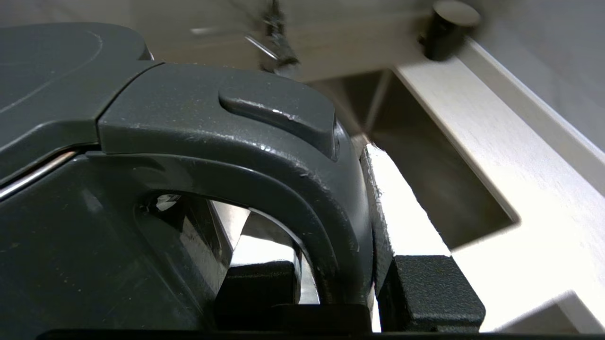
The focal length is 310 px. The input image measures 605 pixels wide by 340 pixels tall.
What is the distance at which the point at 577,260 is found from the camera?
425mm

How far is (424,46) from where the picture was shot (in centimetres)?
66.3

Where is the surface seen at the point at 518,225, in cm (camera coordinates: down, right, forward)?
(7.4, 32.1, 45.3)

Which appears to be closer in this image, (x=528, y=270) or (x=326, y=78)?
(x=528, y=270)

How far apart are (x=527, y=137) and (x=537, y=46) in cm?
15.8

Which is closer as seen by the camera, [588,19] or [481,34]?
[588,19]

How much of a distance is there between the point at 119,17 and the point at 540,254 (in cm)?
72.1

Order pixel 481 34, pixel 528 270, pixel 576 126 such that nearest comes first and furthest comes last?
pixel 528 270, pixel 576 126, pixel 481 34

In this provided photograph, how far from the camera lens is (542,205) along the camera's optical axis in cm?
47.3

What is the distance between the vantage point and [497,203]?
0.48 m

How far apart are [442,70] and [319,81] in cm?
27.2

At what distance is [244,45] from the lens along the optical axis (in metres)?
0.59

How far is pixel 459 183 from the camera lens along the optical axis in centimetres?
54.8

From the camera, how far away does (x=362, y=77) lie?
63.7 centimetres

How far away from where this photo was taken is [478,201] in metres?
0.52

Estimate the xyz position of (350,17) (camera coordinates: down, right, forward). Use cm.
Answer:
(-32.7, 9.8, 63.4)

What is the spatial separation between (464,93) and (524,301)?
401 millimetres

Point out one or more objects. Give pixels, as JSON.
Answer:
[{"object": "electric kettle", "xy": [141, 189]}]
